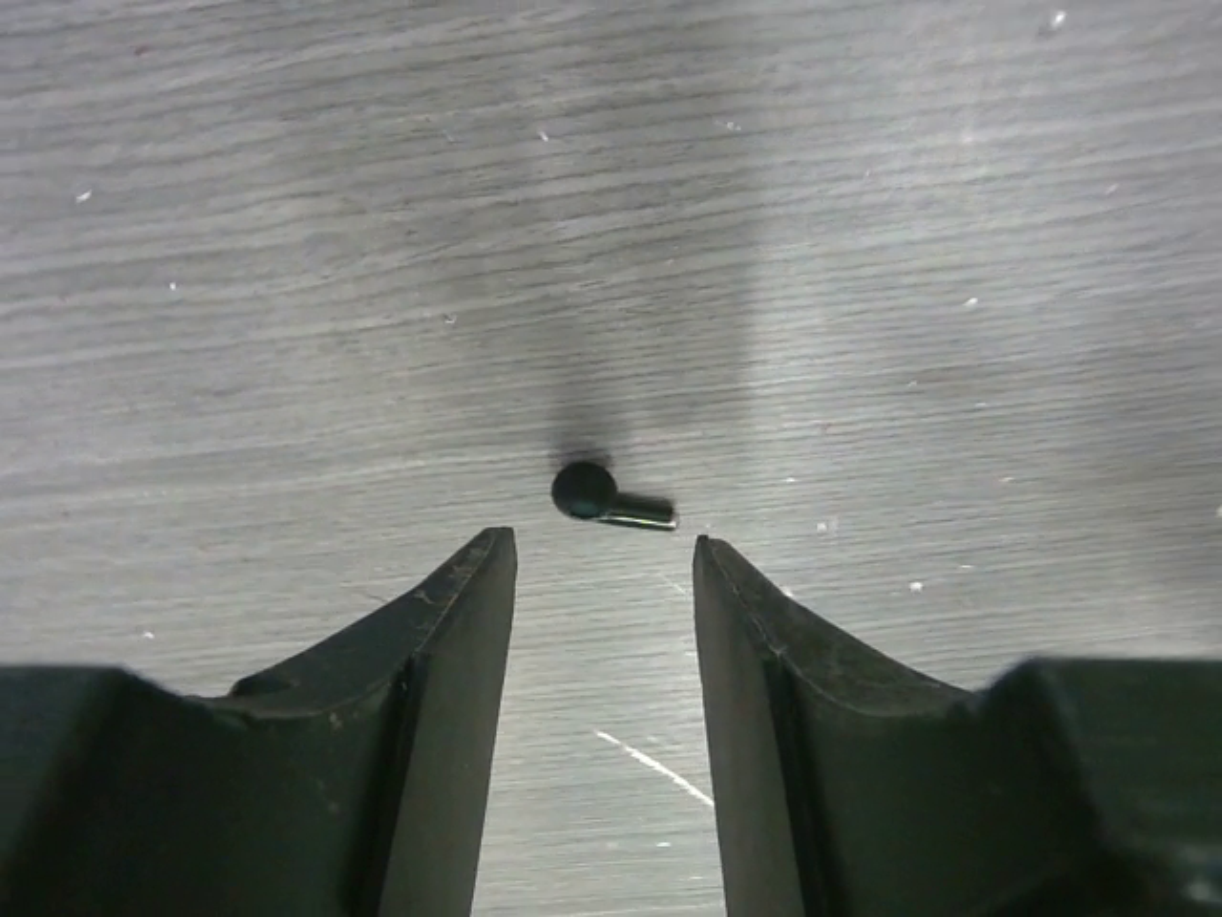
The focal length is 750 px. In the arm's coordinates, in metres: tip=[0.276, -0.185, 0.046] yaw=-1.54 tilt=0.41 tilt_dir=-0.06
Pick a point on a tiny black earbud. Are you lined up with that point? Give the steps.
Tiny black earbud: pixel (583, 488)
Where the gripper would land: (597, 483)
Offset right in the picture: about -0.003 m
Offset up in the picture: about -0.001 m
Picture right, in the arm's axes = (cos(yaw), sin(yaw)) = (cos(-1.54), sin(-1.54)) = (0.031, -1.000)
Picture up, in the arm's axes = (-sin(yaw), cos(yaw)) = (1.000, 0.031)
Move = offset right * picture right + offset up * picture up = -0.003 * (0.031, -1.000) + (-0.001) * (1.000, 0.031) = (-0.001, 0.003) m
Goal = tip + move = (0.276, -0.185) + (-0.001, 0.003) = (0.275, -0.182) m
Length of the move = sqrt((-0.001)^2 + 0.003^2) = 0.003 m
Lined up (within 0.02 m)? 0.003 < 0.02, so yes
